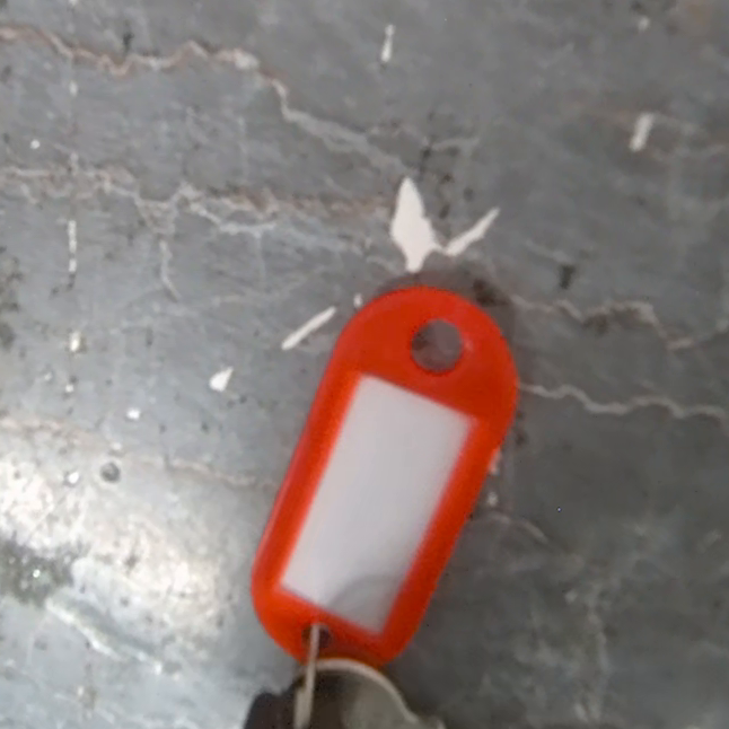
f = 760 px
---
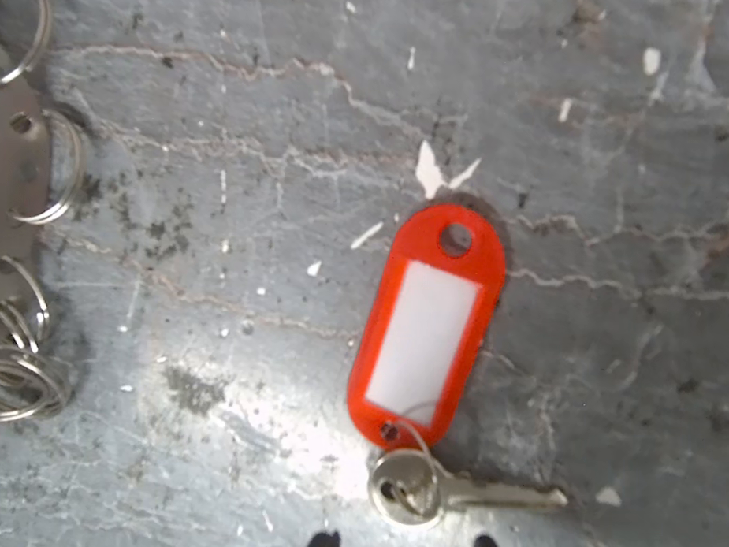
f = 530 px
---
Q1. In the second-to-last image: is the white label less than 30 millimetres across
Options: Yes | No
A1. Yes

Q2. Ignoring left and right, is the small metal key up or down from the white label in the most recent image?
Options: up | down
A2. down

